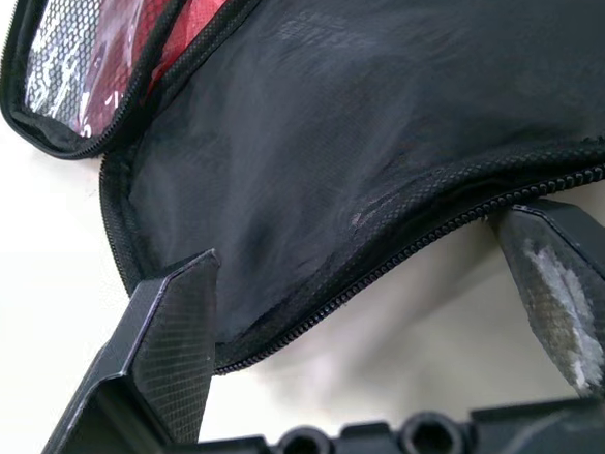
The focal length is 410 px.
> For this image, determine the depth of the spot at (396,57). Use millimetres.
Estimated at 110 millimetres.
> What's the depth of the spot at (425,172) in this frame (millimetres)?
Somewhere near 93 millimetres.
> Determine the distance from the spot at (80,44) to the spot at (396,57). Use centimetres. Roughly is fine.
Around 16 centimetres.
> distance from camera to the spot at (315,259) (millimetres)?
The depth is 105 millimetres.
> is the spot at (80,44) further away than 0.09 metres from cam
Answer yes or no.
Yes
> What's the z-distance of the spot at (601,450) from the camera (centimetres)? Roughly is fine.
Estimated at 4 centimetres.
